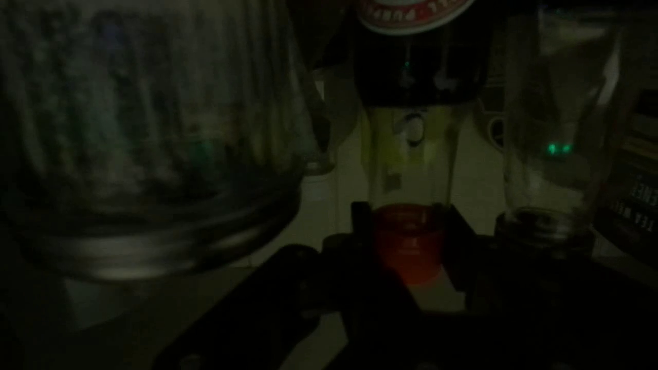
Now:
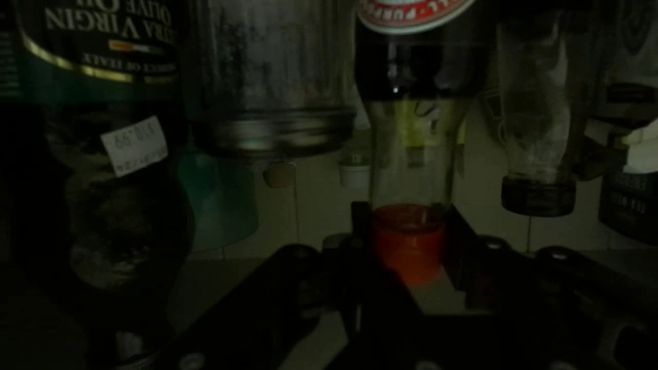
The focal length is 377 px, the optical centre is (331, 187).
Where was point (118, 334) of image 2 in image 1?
out of view
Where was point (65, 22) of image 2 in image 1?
out of view
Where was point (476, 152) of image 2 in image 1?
[461, 150]
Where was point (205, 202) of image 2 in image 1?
hidden
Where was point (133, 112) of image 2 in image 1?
out of view
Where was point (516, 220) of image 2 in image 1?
hidden
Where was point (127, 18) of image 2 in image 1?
out of view
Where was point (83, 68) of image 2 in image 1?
out of view
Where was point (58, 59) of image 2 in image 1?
out of view
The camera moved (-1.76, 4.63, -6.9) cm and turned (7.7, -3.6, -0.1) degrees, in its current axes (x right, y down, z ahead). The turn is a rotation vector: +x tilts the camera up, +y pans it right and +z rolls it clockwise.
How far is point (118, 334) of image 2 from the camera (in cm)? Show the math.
Same point in image 1: out of view, so can't triangulate
Estimated depth ≈ 15.3 cm
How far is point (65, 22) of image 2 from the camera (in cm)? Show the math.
Same point in image 1: out of view, so can't triangulate
Estimated depth ≈ 11.4 cm
